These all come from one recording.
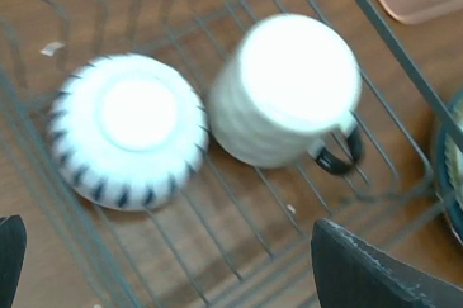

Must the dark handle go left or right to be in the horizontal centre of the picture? left
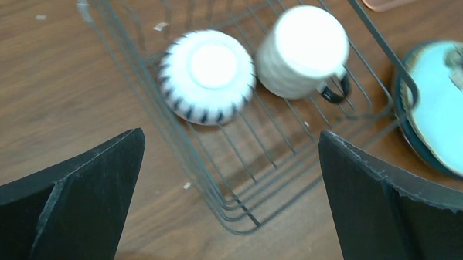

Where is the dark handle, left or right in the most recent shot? right
